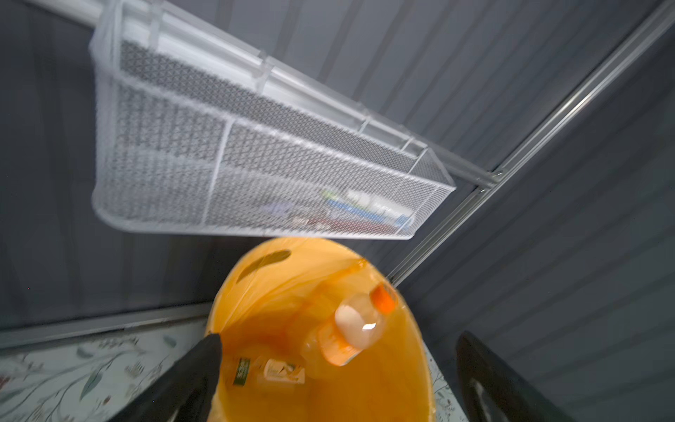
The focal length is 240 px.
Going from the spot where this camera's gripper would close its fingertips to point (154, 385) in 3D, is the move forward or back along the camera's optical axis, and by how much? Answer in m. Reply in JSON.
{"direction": "back", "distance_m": 0.026}

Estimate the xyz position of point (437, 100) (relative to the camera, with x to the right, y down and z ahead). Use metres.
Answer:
(0.164, -0.170, 0.388)

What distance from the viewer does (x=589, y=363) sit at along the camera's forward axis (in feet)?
1.667

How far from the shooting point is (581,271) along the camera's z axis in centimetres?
52.6

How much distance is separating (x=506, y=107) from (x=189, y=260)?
65.9 centimetres

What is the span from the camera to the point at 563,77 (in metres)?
0.481

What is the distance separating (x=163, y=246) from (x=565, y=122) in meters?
0.864

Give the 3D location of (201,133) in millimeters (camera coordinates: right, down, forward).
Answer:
(-87, -47, 152)

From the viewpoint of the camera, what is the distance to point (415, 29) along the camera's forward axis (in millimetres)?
291

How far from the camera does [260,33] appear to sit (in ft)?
0.768

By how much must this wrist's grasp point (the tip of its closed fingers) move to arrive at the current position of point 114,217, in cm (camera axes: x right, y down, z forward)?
(-15.7, -4.7, 7.3)

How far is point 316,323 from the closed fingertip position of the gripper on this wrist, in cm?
37.2

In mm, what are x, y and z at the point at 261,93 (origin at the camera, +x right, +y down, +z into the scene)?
(-77, -113, 241)

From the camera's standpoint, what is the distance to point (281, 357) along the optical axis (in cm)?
44.4

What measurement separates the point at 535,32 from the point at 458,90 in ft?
0.440

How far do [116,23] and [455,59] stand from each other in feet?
1.253

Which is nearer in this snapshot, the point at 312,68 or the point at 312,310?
the point at 312,68

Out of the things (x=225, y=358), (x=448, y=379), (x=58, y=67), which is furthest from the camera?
(x=448, y=379)

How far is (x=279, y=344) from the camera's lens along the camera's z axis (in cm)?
45.9

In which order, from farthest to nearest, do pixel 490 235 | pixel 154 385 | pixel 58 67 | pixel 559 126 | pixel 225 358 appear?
pixel 490 235, pixel 559 126, pixel 225 358, pixel 58 67, pixel 154 385

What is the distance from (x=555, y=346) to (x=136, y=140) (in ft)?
2.692

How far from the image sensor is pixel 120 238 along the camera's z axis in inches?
12.99

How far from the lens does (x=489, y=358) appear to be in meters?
0.077

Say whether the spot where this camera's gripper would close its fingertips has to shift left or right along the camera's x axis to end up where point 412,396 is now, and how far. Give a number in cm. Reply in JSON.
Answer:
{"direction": "right", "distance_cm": 9.0}

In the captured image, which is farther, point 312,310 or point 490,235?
point 490,235

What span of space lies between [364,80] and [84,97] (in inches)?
11.41
